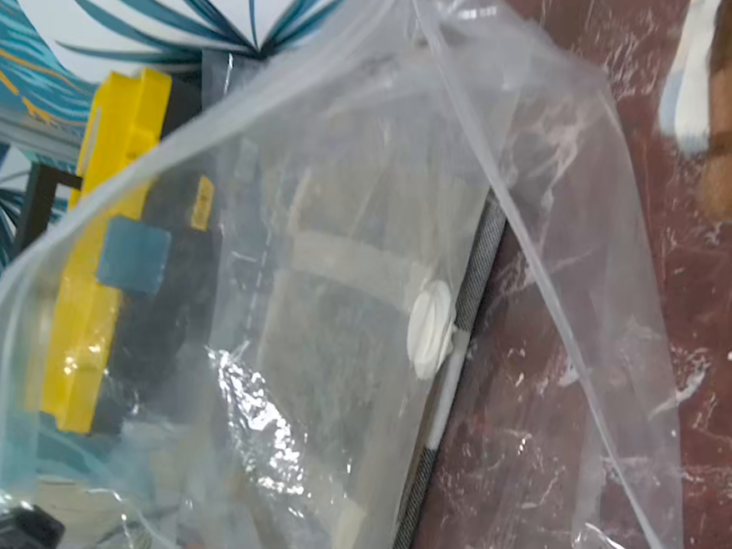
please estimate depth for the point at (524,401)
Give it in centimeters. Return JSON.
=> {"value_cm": 31.0}
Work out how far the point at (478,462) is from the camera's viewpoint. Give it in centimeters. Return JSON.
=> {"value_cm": 32.9}
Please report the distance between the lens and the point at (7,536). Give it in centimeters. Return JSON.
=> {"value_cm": 21.4}
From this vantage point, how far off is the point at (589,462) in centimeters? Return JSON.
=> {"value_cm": 26.2}
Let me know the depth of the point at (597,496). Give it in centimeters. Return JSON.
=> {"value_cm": 25.3}
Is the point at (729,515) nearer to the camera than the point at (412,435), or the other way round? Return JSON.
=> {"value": "point at (729,515)"}
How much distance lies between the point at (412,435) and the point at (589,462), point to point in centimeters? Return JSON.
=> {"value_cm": 13.1}
